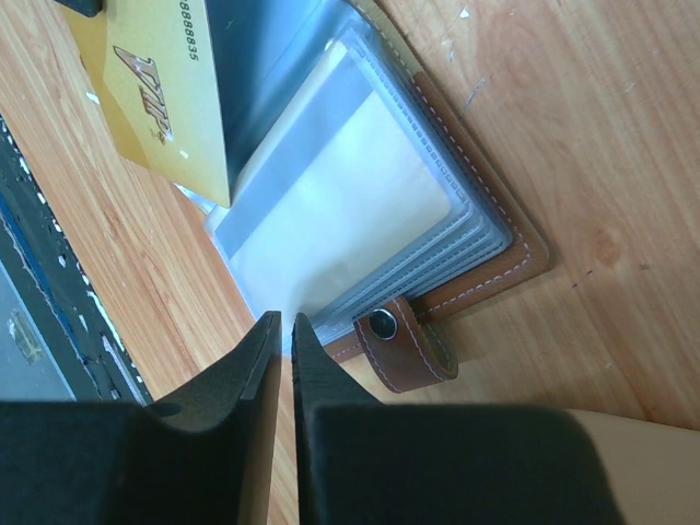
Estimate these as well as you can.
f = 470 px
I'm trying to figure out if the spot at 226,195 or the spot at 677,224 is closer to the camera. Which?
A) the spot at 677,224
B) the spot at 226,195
A

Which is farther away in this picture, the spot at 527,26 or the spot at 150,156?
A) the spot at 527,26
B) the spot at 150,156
B

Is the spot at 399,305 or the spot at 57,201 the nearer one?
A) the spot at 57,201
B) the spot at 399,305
B

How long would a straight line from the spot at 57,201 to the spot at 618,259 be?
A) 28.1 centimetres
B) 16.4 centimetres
A

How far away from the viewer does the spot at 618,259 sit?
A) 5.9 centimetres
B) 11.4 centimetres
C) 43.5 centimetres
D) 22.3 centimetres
B

